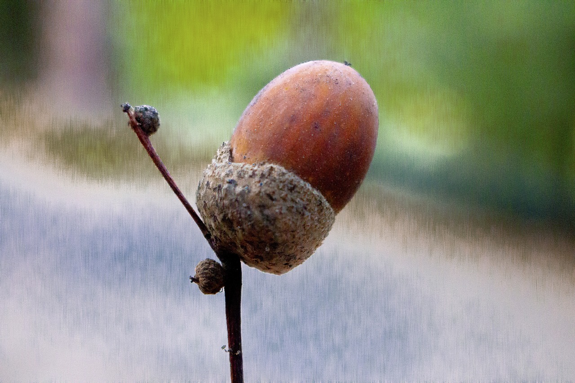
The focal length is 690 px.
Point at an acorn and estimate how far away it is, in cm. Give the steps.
Pixel: (289, 165)
Edges: (236, 253), (350, 67)
Apparent span = sqrt((350 - 236)^2 + (253 - 67)^2) = 218 px
True span: about 2.6 cm
Distance = focal length * true span / apparent span = 690 * 2.6 / 218 = 8.2 cm
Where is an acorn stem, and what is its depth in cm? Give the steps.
Pixel: (165, 172)
Edges: (122, 106), (216, 253)
Apparent span = sqrt((216 - 122)^2 + (253 - 106)^2) = 174 px
True span: about 2.1 cm
Distance = focal length * true span / apparent span = 690 * 2.1 / 174 = 8.3 cm
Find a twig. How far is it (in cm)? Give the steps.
Pixel: (221, 255)
Edges: (126, 103), (241, 381)
Apparent span = sqrt((241 - 126)^2 + (381 - 103)^2) = 301 px
True span: about 3.7 cm
Distance = focal length * true span / apparent span = 690 * 3.7 / 301 = 8.5 cm
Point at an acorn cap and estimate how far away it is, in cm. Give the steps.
Pixel: (262, 212)
Edges: (202, 178), (320, 244)
Apparent span = sqrt((320 - 202)^2 + (244 - 178)^2) = 135 px
True span: about 1.6 cm
Distance = focal length * true span / apparent span = 690 * 1.6 / 135 = 8.2 cm
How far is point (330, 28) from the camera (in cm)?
10.8
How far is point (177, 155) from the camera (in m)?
0.107
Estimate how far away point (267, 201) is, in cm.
7.8
